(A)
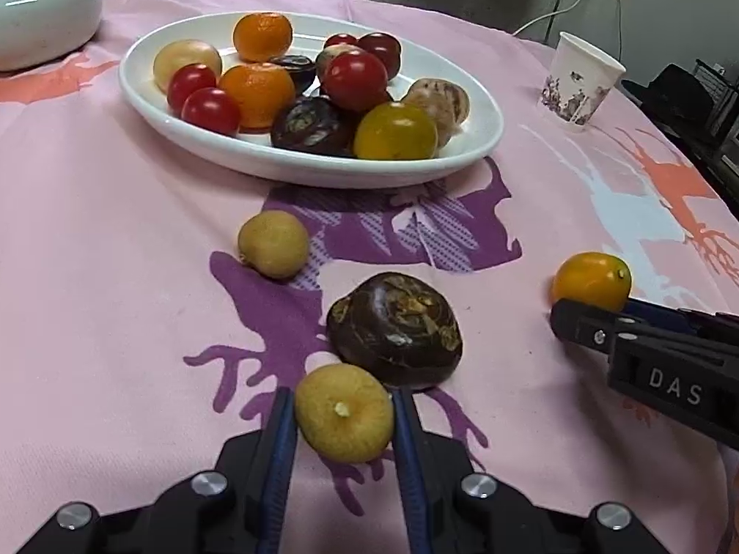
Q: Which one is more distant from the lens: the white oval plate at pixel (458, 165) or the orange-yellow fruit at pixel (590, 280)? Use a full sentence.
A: Of the white oval plate at pixel (458, 165) and the orange-yellow fruit at pixel (590, 280), the one farther from the camera is the white oval plate.
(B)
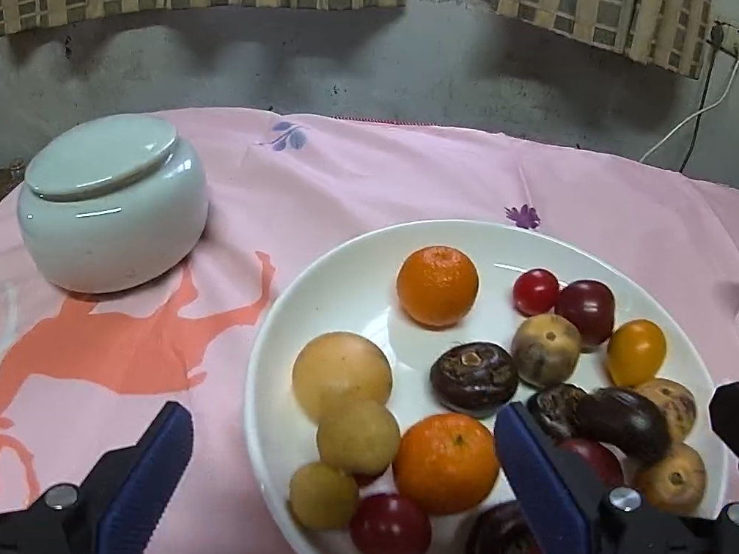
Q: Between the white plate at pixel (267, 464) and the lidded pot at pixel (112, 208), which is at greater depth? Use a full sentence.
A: Of the two, the white plate at pixel (267, 464) and the lidded pot at pixel (112, 208), the farther is the lidded pot.
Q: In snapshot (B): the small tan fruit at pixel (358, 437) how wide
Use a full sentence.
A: To grasp the small tan fruit at pixel (358, 437), the gripper must open about 3.1 cm.
